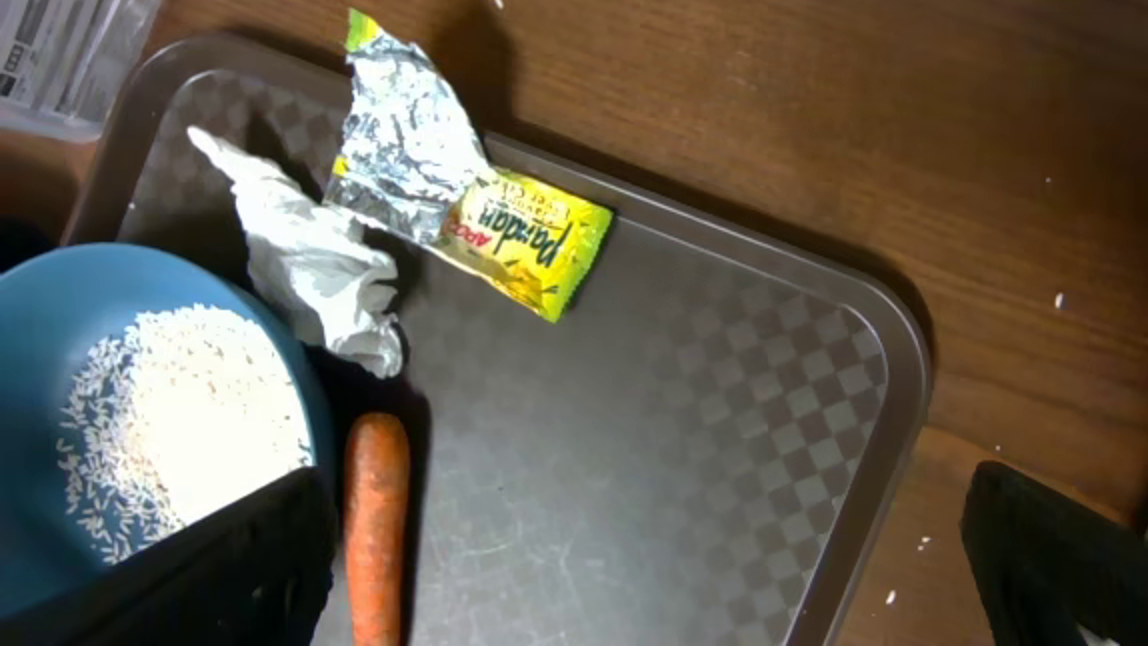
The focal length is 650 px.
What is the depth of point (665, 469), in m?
0.296
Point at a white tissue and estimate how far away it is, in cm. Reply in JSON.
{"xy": [317, 273], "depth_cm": 29.0}
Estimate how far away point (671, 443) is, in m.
0.296
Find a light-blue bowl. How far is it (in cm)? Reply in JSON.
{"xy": [77, 293], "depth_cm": 30.2}
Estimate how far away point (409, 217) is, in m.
0.291
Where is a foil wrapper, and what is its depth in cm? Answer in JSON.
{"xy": [411, 163], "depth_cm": 29.0}
